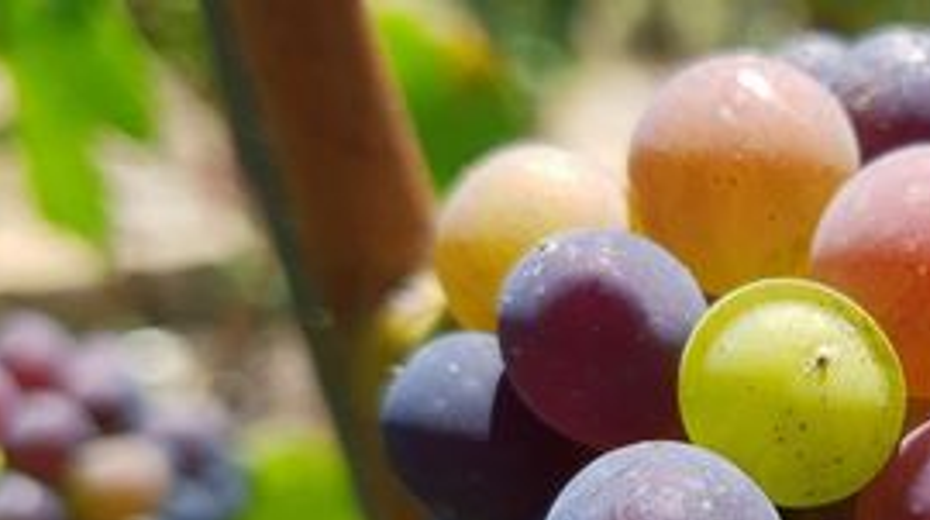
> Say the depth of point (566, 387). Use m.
About 0.188 m
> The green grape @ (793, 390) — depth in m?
About 0.183 m
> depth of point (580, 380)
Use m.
About 0.188 m
